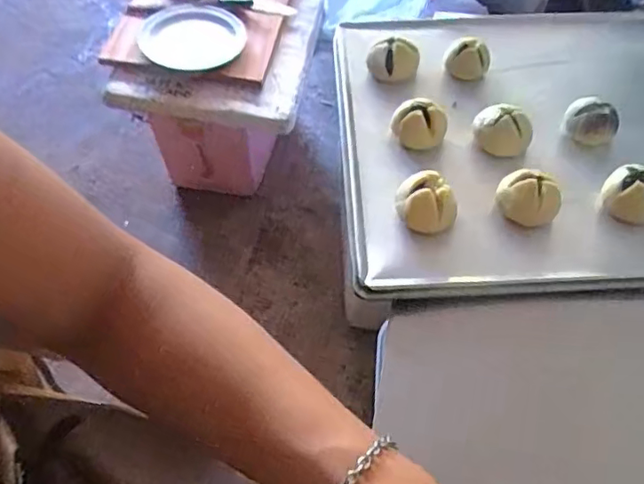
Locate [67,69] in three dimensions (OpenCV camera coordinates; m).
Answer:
(-0.855, -0.579, 1.925)

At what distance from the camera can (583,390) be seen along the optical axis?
425mm

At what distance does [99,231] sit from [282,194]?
51.32 inches

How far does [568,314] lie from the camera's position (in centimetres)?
40.7

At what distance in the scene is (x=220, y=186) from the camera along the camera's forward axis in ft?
4.67

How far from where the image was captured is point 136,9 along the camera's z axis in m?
1.32

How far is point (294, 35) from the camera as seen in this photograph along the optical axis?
133.5 cm

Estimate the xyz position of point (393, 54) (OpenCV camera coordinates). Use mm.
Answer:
(68, -177, 542)

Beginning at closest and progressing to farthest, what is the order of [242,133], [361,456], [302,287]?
1. [361,456]
2. [242,133]
3. [302,287]

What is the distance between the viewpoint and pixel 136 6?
1349 mm

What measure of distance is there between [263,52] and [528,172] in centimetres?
93.7

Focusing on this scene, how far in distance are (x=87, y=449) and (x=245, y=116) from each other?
82.1 cm

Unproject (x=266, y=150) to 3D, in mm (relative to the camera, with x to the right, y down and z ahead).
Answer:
(-120, -196, 1231)

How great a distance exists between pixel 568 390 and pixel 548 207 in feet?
0.45

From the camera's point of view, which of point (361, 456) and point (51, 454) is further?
point (51, 454)

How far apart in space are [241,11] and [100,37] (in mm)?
913

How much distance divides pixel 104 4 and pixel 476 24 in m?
1.91

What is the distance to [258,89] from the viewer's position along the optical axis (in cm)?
121.0

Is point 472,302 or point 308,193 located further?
point 308,193

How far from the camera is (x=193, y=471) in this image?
50.5 centimetres

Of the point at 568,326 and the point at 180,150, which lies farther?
the point at 180,150

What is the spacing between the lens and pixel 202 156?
133.5 cm

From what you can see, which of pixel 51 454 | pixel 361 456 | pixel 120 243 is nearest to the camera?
pixel 361 456
